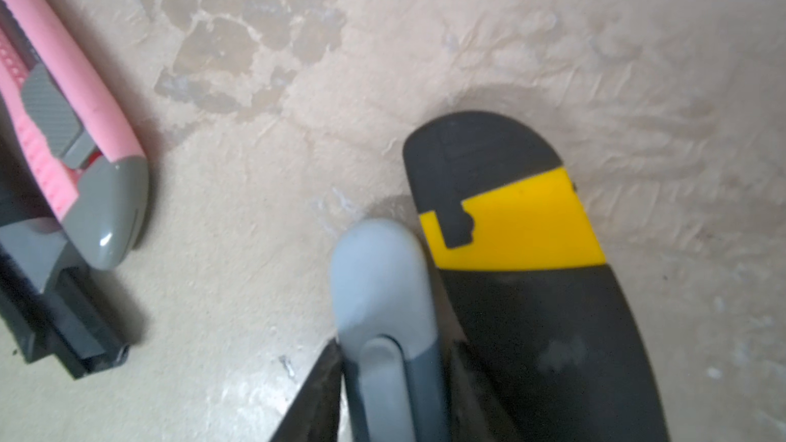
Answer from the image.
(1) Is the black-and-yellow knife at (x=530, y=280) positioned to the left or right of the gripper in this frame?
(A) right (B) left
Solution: A
